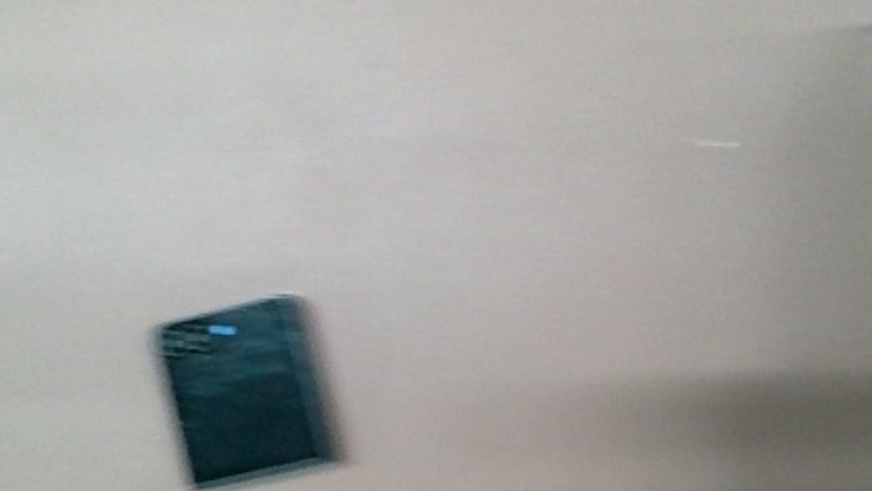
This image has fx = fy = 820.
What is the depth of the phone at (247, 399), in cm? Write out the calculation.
True span ≈ 8.3 cm
Endpoints: (227, 309), (264, 475)
Span in the image = √((264 − 227)² + (475 − 309)²) = 170 px
Distance from the camera = focal length × true span ÷ span in the image = 820 × 8.3 ÷ 170 = 40.0 cm
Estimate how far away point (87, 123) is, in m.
0.402
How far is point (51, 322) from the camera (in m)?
0.410
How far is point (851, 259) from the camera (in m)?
0.363
